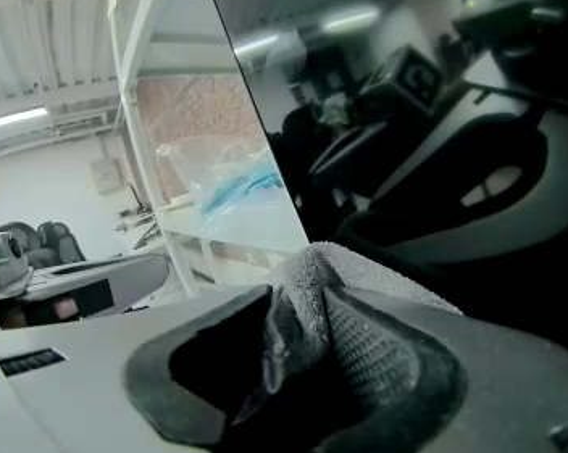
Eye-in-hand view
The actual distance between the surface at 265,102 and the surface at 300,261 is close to 7.5 centimeters.
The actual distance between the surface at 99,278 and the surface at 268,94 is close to 15.0 centimeters.
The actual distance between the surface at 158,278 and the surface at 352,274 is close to 14.2 centimeters.
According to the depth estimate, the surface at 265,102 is 10.1 centimeters from the camera.
